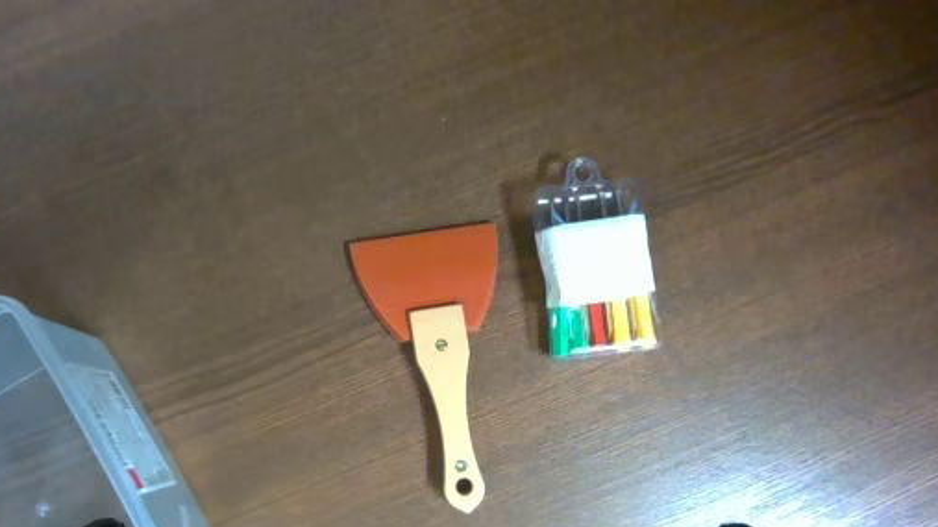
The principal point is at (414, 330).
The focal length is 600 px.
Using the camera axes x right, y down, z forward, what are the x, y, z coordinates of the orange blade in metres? (0.008, -0.041, 0.394)
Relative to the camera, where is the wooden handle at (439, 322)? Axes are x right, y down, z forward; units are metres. (0.016, -0.005, 0.382)
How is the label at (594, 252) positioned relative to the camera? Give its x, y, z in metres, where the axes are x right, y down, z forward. (0.111, -0.048, 0.369)
